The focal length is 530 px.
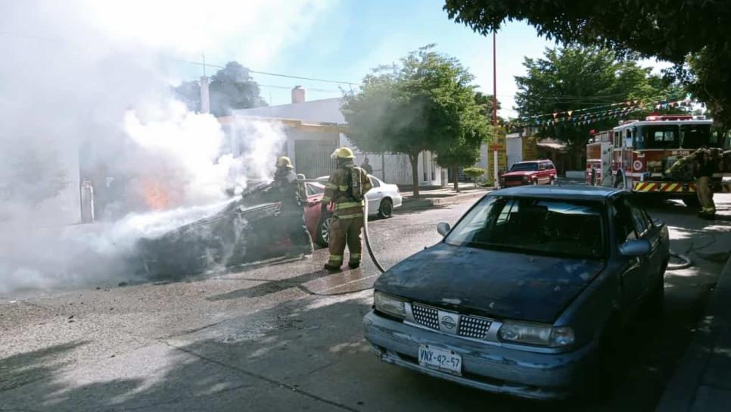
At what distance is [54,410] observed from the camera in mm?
3594

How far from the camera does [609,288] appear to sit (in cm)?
373

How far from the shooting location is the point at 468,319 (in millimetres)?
3381

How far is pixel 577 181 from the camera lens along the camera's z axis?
3750 centimetres

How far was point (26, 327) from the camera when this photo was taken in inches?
216

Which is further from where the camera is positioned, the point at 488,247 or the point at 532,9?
the point at 532,9

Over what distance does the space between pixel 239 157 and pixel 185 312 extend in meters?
6.83

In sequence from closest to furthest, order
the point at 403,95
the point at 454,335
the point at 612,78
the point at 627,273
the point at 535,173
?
the point at 454,335, the point at 627,273, the point at 403,95, the point at 535,173, the point at 612,78

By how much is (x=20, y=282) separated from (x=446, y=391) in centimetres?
634

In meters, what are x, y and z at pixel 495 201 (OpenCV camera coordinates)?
(1.20, -0.04, 4.92)

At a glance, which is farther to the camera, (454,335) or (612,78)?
(612,78)

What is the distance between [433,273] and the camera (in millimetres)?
3887

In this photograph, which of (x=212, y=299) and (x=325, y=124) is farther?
(x=325, y=124)

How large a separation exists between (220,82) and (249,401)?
2283 cm

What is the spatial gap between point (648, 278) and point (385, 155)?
23628mm

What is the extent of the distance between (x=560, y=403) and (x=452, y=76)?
16722 mm

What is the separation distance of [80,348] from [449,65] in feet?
55.1

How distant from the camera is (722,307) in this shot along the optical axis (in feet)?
18.5

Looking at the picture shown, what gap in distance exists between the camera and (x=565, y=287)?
11.5 ft

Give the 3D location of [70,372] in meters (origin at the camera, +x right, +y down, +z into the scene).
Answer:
(-2.36, 1.33, 4.28)

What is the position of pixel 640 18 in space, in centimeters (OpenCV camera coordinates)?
(332, -226, 645)

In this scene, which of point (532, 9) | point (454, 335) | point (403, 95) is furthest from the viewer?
point (403, 95)

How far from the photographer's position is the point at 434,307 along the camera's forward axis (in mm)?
3518
